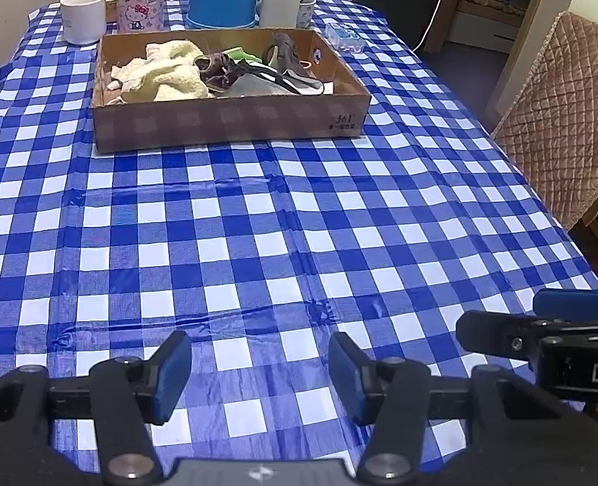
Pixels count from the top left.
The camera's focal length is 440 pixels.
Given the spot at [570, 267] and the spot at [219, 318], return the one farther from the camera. the spot at [570, 267]
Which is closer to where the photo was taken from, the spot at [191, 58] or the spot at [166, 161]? the spot at [166, 161]
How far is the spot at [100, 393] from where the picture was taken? 0.079 m
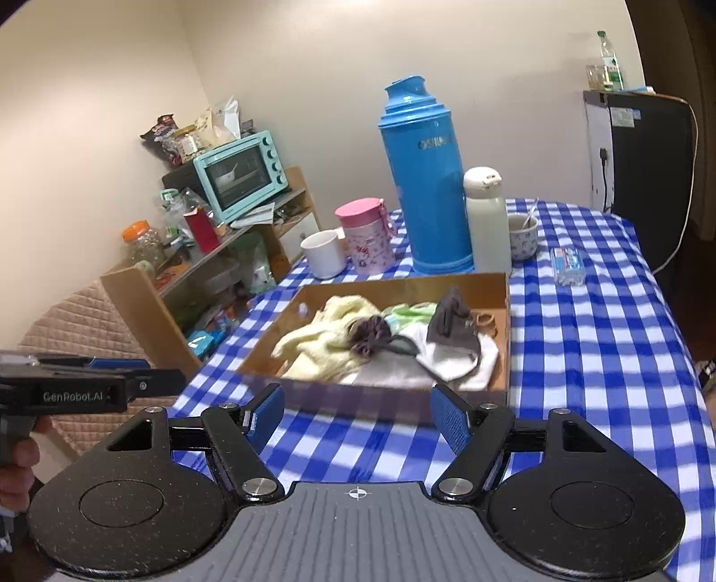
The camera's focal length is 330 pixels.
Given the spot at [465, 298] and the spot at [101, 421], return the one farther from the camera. the spot at [101, 421]
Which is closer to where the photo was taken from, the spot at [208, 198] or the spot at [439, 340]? the spot at [439, 340]
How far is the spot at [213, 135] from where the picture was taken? 1.107 m
